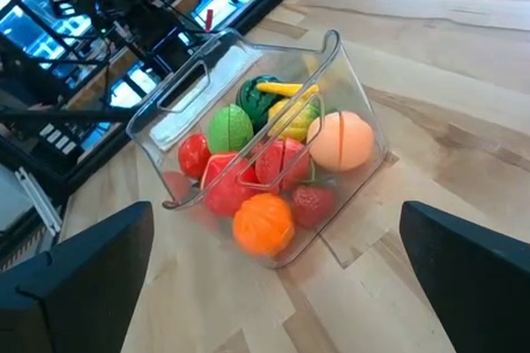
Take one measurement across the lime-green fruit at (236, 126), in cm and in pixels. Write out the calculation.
Actual size: about 4.5 cm
Opposite edges: (208, 130), (252, 125)
Size in the image = sqrt((252 - 208)^2 + (130 - 125)^2) = 44 px
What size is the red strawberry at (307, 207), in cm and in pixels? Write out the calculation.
Actual size: about 3.5 cm
Opposite edges: (292, 207), (335, 207)
Size in the image = 335 - 292 = 43 px
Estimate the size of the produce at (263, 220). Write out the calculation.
Actual size: about 4.5 cm
Opposite edges: (263, 194), (263, 254)
Size in the image = 254 - 194 = 60 px
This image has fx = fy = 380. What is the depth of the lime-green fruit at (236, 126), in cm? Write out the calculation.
Distance from the camera = focal length * actual size / size in the image = 380 * 4.5 / 44 = 38.9 cm
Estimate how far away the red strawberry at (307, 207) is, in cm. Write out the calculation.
Distance from the camera = focal length * actual size / size in the image = 380 * 3.5 / 43 = 30.9 cm
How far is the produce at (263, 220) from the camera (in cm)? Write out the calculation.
Distance from the camera = focal length * actual size / size in the image = 380 * 4.5 / 60 = 28.5 cm
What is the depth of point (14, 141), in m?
0.701
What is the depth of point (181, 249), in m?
0.394
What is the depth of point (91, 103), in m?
1.631
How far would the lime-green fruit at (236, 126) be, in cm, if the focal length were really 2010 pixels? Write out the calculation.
Distance from the camera = focal length * actual size / size in the image = 2010 * 4.5 / 44 = 205.6 cm
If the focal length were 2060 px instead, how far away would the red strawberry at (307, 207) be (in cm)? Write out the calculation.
Distance from the camera = focal length * actual size / size in the image = 2060 * 3.5 / 43 = 167.7 cm
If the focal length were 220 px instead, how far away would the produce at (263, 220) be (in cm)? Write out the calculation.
Distance from the camera = focal length * actual size / size in the image = 220 * 4.5 / 60 = 16.5 cm
